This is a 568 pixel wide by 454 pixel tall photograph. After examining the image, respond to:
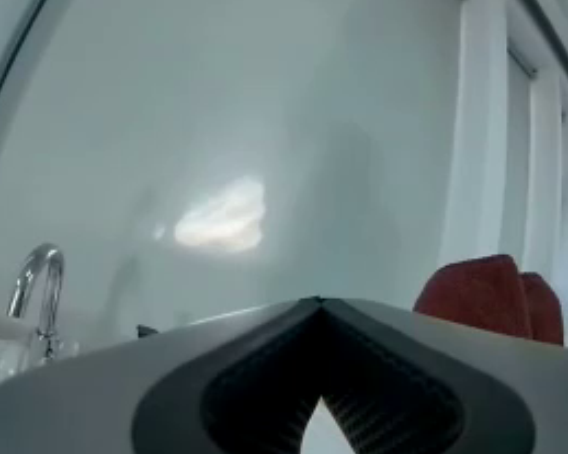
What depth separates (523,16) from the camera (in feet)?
5.140

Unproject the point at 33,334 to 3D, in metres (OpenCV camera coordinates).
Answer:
(-0.383, 0.182, 0.464)

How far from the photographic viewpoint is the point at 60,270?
46.1 cm

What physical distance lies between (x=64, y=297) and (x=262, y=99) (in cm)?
67.4

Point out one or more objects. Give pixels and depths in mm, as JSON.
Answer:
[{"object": "faucet", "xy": [55, 277], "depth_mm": 455}, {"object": "cloth", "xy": [492, 297], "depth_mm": 163}]

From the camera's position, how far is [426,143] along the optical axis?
1.271m

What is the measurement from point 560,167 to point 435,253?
63.36 inches

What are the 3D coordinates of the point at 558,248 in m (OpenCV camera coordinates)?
(1.922, 0.254, 1.953)

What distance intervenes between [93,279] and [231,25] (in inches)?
28.15

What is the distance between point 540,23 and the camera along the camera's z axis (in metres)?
1.727

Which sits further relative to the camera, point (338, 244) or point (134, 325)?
point (338, 244)

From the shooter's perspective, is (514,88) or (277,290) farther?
(514,88)

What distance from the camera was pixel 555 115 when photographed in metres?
1.977

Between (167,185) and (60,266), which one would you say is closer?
(60,266)

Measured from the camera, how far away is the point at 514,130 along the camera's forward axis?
1.928 meters

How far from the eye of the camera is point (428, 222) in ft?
4.266

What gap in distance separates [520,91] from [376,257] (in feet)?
6.695

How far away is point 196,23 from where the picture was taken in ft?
2.397
